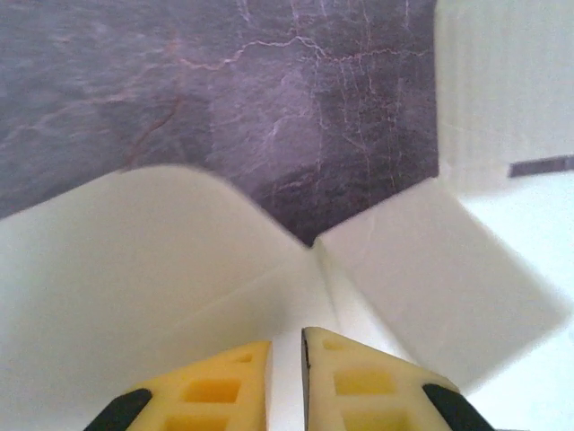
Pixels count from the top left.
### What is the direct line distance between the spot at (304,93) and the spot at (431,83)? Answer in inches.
About 2.0 inches

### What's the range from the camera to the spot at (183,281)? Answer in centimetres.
About 11.7 centimetres

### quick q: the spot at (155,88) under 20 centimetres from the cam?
Yes

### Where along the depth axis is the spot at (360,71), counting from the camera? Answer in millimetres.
About 120 millimetres

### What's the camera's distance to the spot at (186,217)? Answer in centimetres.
About 11.3 centimetres

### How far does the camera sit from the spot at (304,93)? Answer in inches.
About 4.6 inches

